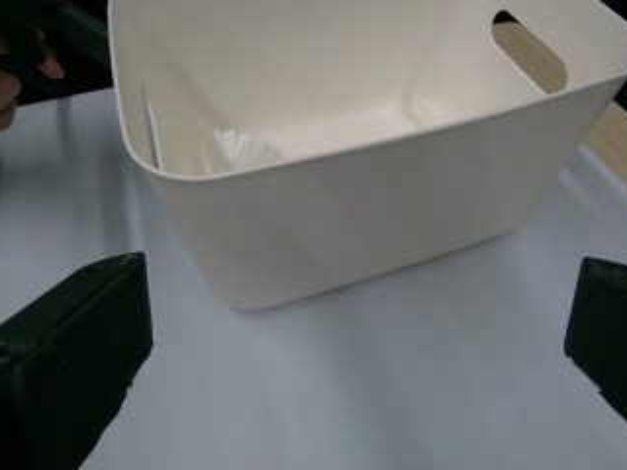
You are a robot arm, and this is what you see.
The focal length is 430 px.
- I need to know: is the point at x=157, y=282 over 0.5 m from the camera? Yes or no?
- No
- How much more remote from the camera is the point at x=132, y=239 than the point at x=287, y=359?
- 0.053 m
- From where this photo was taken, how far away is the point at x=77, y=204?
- 0.347 m
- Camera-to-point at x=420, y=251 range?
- 0.285 m
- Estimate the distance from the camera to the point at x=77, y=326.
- 0.062 m
